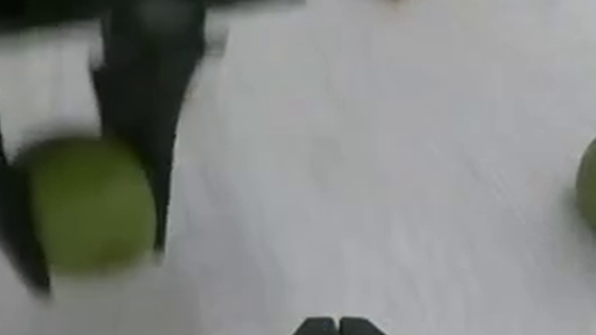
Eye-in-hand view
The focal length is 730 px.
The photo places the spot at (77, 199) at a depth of 22 cm.
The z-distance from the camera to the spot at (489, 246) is 32 cm.
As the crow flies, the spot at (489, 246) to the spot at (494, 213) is 2 cm.
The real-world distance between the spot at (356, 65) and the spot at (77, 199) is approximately 21 cm.
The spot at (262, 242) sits 31 cm from the camera.
